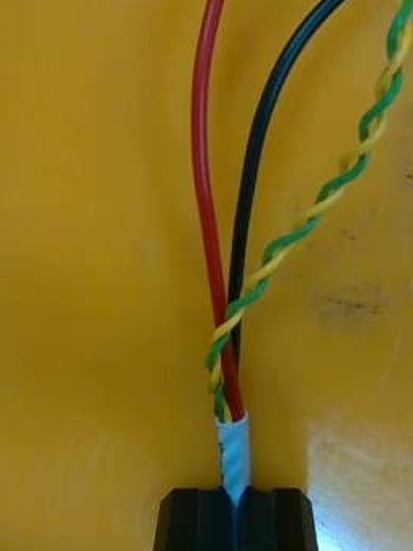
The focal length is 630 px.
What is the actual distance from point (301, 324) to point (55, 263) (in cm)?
3.5

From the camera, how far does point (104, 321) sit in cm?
9.1

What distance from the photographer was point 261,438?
0.319 feet

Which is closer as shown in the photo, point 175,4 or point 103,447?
point 175,4

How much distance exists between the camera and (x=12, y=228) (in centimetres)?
8.6

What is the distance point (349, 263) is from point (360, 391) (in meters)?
0.020

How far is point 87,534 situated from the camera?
0.106m

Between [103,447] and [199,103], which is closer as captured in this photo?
[199,103]

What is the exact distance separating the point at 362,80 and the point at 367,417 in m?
0.049

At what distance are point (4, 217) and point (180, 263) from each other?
0.024 meters

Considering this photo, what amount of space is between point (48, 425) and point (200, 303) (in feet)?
0.101

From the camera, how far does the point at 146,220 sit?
8.4 cm

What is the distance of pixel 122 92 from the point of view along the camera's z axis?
0.255 ft

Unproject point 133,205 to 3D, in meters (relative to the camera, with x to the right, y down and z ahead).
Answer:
(-0.010, -0.009, 0.084)

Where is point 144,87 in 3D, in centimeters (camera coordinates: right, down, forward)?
(-0.8, -2.4, 7.7)

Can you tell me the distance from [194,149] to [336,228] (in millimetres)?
22

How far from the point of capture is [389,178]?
8.0cm

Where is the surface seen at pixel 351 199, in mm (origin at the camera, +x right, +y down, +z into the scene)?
(19, -10, 81)

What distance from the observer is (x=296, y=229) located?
83 mm

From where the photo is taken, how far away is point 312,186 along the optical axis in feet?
0.266

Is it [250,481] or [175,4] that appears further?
[250,481]
